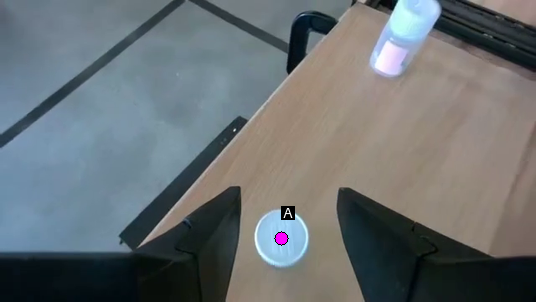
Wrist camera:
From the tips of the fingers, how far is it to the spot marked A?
3.3 cm
